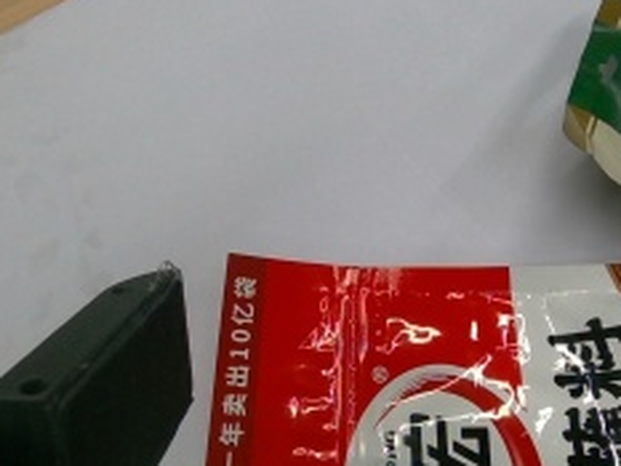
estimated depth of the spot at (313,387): 8 inches
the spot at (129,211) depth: 10 inches
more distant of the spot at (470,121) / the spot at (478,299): the spot at (470,121)
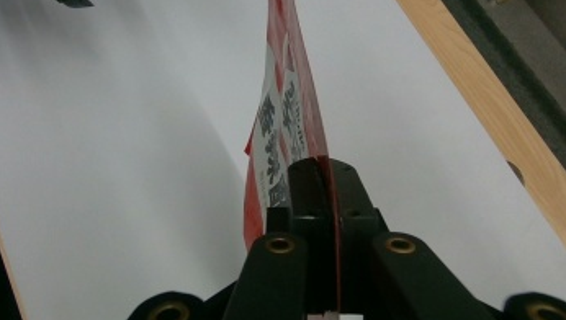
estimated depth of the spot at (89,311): 12 inches
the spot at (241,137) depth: 14 inches
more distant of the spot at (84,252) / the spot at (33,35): the spot at (33,35)
